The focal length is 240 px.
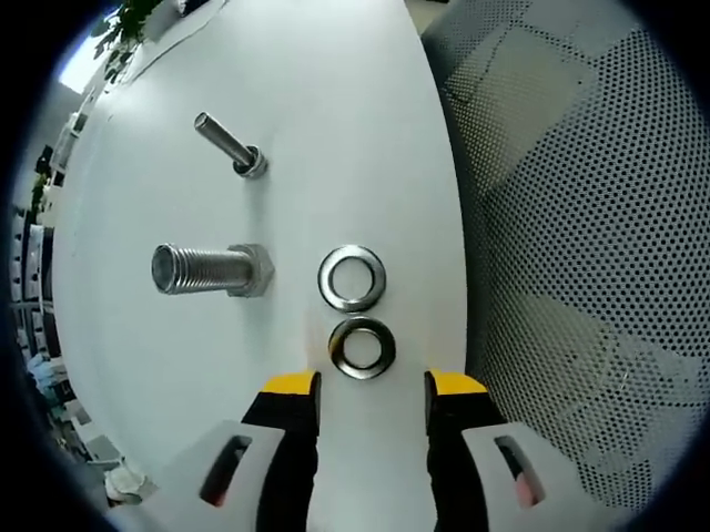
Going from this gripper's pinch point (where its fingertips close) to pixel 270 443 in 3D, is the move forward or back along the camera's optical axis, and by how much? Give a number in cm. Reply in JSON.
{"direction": "back", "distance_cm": 7.5}

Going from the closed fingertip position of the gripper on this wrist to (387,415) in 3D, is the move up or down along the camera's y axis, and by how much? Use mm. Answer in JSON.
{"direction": "down", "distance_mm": 39}

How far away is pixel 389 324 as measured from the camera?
0.12 m

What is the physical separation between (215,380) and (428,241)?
0.562 ft

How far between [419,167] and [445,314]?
3.31 inches

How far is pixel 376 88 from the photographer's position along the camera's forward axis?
4.96 inches

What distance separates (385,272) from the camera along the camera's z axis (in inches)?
4.89

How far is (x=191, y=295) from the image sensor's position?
0.13 m

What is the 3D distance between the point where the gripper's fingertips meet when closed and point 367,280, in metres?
0.04

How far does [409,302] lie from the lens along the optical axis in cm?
12.4

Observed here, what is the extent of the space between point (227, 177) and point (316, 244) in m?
0.08

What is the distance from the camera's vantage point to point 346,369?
0.12 meters

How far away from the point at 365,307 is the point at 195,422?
0.19m

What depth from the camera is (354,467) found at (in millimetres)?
123

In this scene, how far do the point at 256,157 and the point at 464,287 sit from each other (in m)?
0.14

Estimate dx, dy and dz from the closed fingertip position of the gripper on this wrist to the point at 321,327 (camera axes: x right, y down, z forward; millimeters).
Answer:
(-24, -18, 1)

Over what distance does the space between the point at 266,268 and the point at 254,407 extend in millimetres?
75

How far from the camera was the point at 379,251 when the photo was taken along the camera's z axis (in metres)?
0.12

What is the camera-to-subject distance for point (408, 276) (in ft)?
0.41

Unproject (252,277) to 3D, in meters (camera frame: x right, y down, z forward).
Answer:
(-0.062, 0.004, 0.113)

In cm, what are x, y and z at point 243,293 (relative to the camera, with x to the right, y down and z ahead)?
(-6.7, 1.3, 11.2)

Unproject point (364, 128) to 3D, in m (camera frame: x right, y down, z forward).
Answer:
(-0.003, -0.087, 0.126)
